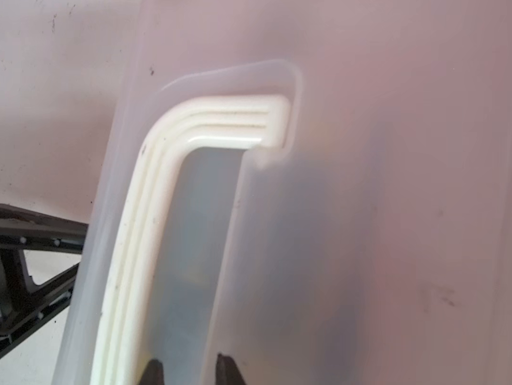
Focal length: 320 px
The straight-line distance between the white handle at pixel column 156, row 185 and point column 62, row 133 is 10 in.
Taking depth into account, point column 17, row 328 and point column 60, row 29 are 13 in apart.
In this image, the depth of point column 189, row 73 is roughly 5 in.
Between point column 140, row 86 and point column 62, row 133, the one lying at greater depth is point column 62, row 133.
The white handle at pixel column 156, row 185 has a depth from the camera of 5 in.
